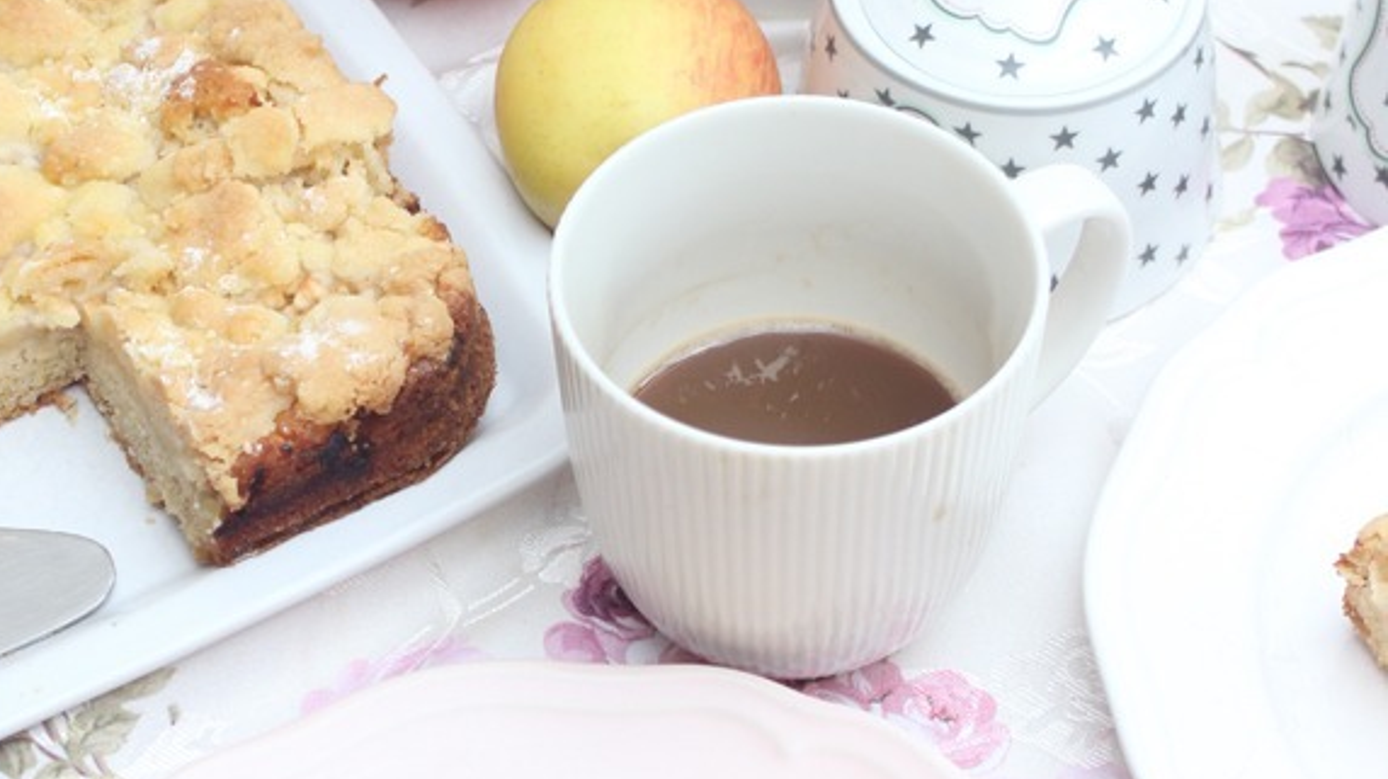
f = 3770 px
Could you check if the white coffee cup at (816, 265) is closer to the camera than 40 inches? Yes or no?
Yes
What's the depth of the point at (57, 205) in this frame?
30.3 inches
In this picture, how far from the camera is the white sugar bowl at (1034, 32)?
29.5 inches
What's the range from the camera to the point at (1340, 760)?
27.1 inches
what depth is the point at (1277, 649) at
27.8 inches
